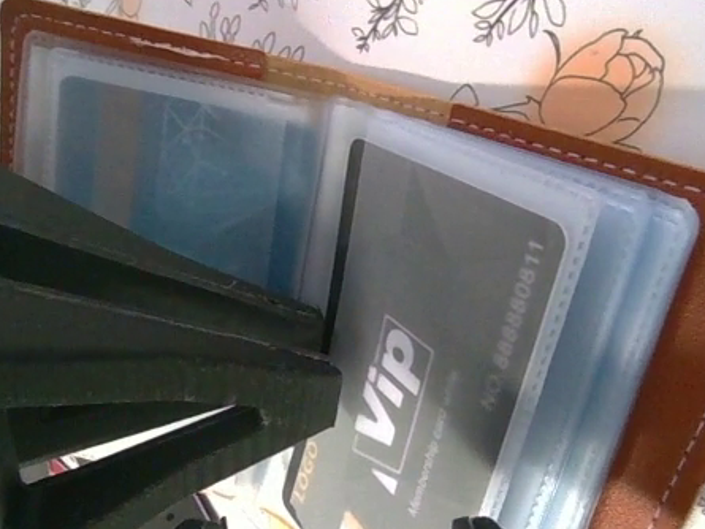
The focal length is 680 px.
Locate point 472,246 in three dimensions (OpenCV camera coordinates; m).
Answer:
(0.019, -0.003, 0.109)

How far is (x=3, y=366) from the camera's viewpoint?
89 mm

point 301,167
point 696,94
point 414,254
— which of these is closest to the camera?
point 696,94

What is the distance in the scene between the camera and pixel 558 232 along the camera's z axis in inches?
3.86

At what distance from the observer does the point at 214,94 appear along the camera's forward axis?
138mm

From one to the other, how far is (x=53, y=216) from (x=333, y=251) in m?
0.05

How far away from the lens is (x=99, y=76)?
0.14 metres

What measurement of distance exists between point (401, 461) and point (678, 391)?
4.8 centimetres

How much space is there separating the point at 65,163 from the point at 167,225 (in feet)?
0.08

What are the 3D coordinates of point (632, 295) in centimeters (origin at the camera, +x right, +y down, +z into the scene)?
(4.0, 0.5, 9.8)

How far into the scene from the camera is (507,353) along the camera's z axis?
0.10 metres

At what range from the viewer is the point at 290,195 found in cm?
14.2

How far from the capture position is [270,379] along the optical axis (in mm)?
116

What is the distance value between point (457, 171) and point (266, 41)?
63 millimetres

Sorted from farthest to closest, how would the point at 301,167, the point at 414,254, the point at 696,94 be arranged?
1. the point at 301,167
2. the point at 414,254
3. the point at 696,94

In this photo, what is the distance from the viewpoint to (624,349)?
100mm

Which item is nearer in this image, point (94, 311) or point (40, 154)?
point (94, 311)

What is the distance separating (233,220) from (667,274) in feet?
0.28

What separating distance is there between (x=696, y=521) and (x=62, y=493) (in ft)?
0.35

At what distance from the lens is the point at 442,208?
0.372 feet

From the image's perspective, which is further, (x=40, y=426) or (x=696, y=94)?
(x=40, y=426)

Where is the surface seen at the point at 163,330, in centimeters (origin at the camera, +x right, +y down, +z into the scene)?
(-3.0, 1.1, 10.8)
